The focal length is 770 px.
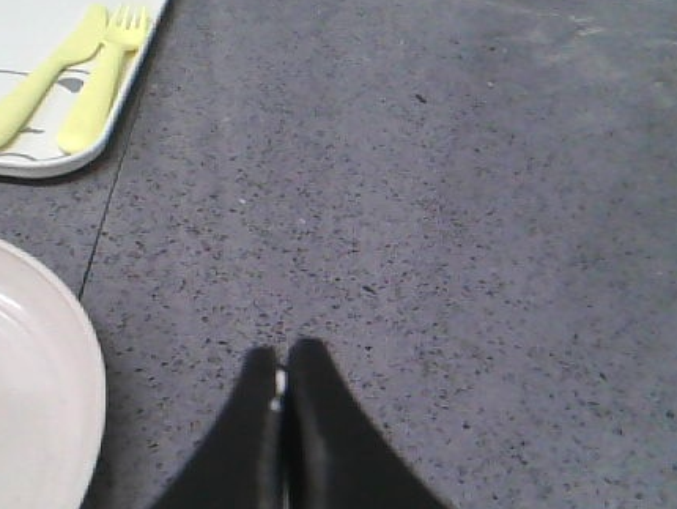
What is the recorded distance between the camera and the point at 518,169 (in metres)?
0.436

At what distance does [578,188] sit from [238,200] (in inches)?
7.29

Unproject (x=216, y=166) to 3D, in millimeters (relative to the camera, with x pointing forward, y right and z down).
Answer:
(400, -64, -46)

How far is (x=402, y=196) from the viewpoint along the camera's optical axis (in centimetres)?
40.3

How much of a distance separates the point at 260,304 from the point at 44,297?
8.9cm

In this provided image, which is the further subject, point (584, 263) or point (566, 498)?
point (584, 263)

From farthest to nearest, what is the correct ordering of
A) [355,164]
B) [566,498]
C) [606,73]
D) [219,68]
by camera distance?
[606,73], [219,68], [355,164], [566,498]

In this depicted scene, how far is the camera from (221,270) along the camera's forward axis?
0.345 meters

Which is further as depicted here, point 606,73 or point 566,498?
point 606,73

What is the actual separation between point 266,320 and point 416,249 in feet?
0.285

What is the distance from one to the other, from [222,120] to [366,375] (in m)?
0.187

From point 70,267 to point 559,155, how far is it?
0.278m

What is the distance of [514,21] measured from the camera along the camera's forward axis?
0.582 meters

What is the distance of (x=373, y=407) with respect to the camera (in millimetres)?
303

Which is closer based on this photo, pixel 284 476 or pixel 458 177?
pixel 284 476

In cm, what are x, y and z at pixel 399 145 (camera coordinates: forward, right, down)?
(43.8, 3.4, -6.1)

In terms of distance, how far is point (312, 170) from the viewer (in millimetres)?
409

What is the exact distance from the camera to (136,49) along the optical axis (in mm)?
459

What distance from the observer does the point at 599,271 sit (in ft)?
1.249

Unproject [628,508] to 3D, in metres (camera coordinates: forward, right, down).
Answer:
(0.289, 0.100, 0.087)

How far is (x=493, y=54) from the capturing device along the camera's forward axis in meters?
0.536

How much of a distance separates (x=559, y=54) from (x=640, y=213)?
17.5 centimetres

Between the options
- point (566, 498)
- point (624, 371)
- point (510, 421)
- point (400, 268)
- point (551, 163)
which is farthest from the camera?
point (551, 163)
